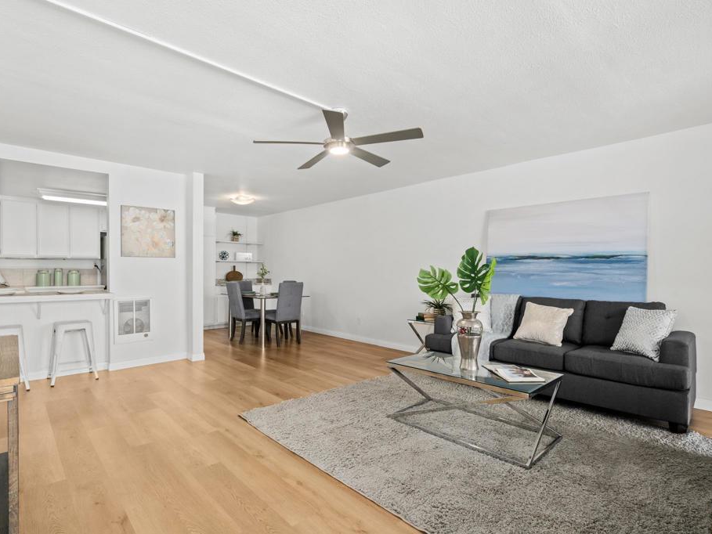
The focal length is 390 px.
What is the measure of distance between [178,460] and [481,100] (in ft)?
10.6

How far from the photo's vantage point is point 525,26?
2.01 meters

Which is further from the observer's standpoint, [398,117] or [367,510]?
[398,117]

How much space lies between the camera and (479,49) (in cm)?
221

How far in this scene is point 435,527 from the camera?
1.77m

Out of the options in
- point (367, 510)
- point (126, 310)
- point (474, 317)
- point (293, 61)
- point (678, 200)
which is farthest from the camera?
point (126, 310)

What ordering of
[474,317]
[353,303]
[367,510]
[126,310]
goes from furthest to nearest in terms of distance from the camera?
[353,303], [126,310], [474,317], [367,510]

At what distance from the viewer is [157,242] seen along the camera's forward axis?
495 cm

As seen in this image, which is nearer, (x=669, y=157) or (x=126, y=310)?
(x=669, y=157)

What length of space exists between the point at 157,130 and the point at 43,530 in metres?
3.01

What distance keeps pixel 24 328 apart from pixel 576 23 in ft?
17.8

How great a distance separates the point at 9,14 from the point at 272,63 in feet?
4.24

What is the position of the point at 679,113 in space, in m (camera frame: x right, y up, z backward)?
(2.61, 1.24, -3.12)

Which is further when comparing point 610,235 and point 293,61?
point 610,235

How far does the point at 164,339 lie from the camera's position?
501 cm

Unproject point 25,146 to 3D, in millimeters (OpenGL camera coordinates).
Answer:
(-3403, 1237, -3961)

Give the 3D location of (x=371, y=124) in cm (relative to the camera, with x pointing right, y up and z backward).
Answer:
(13, 121, -329)

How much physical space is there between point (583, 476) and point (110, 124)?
4.34 metres

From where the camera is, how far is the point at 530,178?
176 inches

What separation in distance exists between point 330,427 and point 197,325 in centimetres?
295

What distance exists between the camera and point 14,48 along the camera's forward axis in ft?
7.18

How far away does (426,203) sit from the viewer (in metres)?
5.52

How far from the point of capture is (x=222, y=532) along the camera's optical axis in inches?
68.5
